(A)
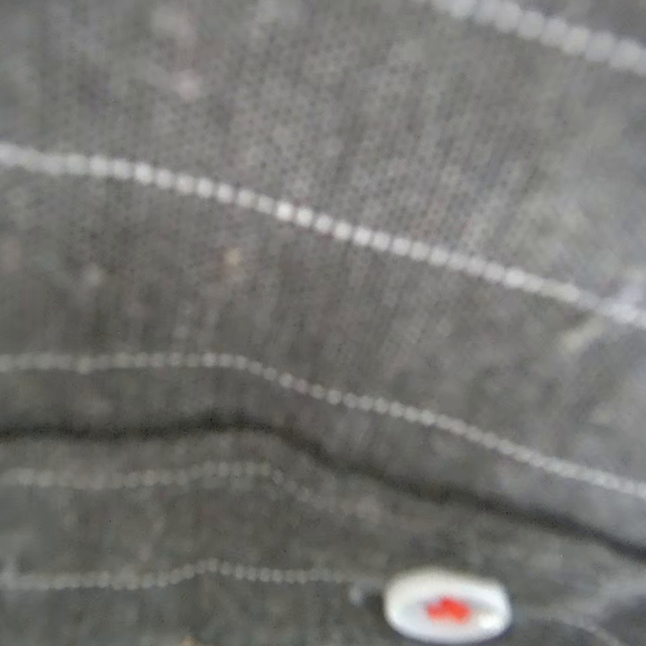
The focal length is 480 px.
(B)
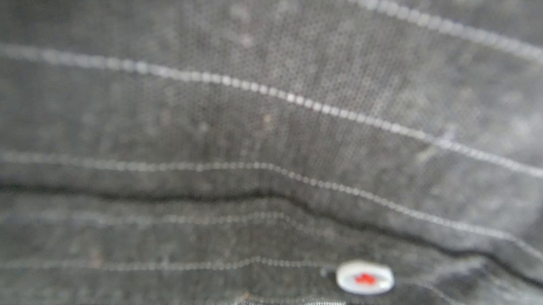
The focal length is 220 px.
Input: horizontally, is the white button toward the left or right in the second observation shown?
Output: Right
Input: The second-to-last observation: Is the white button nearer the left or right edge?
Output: Right
